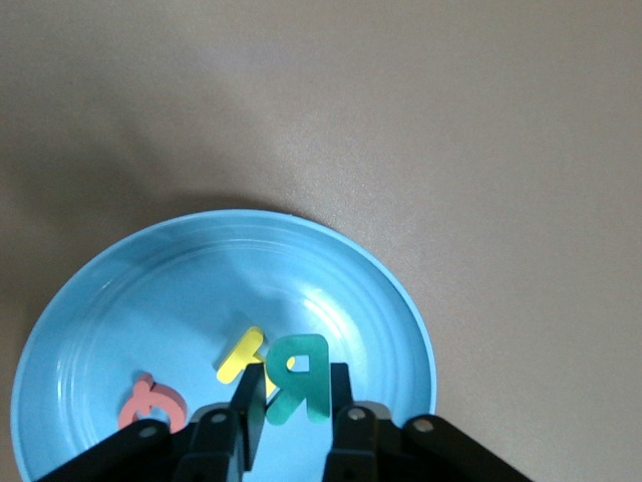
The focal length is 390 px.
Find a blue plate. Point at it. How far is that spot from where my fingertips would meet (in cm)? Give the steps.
Where the fingertips would meet: pixel (297, 384), depth ~ 16.4 cm
Blue plate: pixel (162, 305), depth ~ 18.6 cm
Ahead = object depth - fingertip depth = 18.6 - 16.4 = 2.2 cm
Right of the fingertips ~ -6.7 cm
Down from the fingertips ~ -2.9 cm
Distance = sqrt(ahead**2 + right**2 + down**2) = sqrt(2.2**2 + (-6.7)**2 + (-2.9)**2) = 7.6 cm
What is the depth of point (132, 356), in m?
0.188
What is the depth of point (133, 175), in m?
0.180
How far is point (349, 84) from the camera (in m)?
0.191
